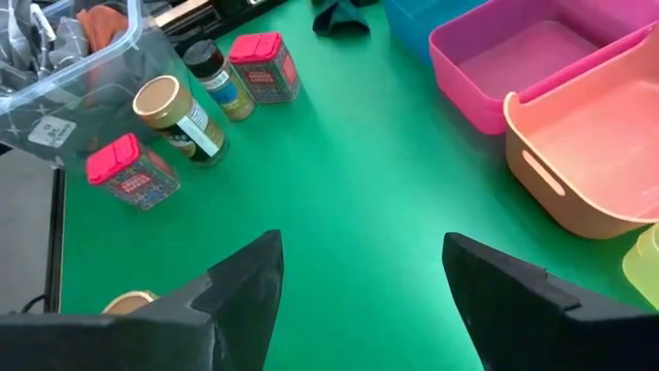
Is point column 99, row 52 more in the foreground than point column 89, row 154? (yes/no)
Yes

I want to know how far point column 430, row 255 is from the camera.
Approx. 316mm

Tell me which of point column 117, row 270 and point column 436, row 241 is more distant from the lens.
Point column 117, row 270

Depth reading at point column 550, row 169?
Approx. 252mm

what is distance between point column 89, row 154 and point column 436, row 241
Approx. 492mm

I'd like the distance from the camera to point column 360, row 205.
Approx. 361mm

